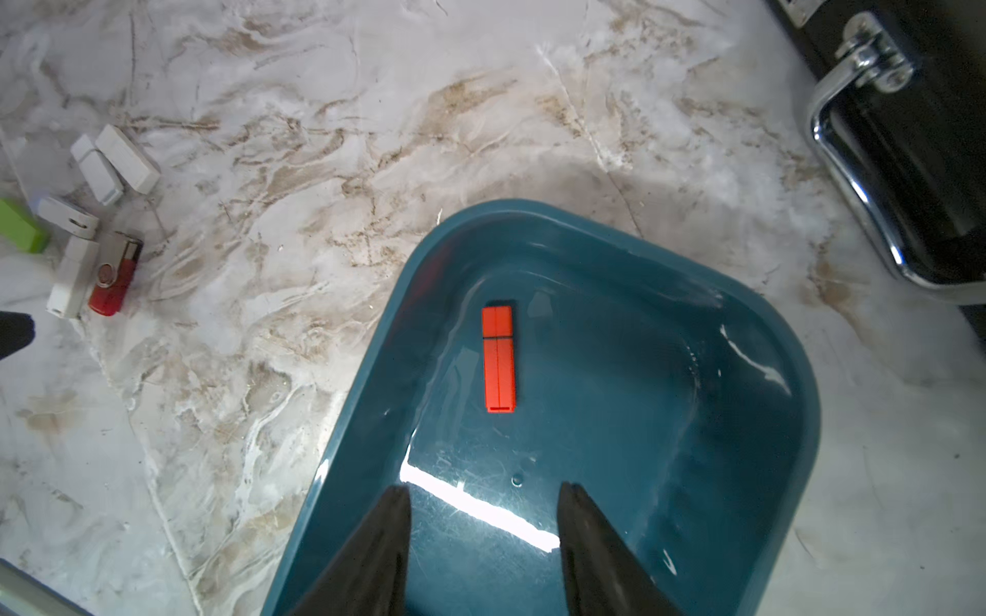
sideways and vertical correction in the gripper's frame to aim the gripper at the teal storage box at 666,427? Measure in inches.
Right: 3.7 in and down: 1.8 in

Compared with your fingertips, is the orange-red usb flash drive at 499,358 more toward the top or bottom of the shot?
Top

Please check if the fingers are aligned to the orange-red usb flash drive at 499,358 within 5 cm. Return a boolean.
True

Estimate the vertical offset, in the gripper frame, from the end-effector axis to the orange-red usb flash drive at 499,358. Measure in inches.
Down: 0.8 in

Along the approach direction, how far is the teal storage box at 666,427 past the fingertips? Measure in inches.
2.9 in

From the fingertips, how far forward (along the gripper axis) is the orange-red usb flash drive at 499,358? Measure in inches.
3.8 in

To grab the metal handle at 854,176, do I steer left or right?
Right

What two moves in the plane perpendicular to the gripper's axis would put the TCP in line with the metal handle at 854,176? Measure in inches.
Right: 7.1 in and up: 2.6 in

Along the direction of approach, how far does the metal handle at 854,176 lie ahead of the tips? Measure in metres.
0.119 m

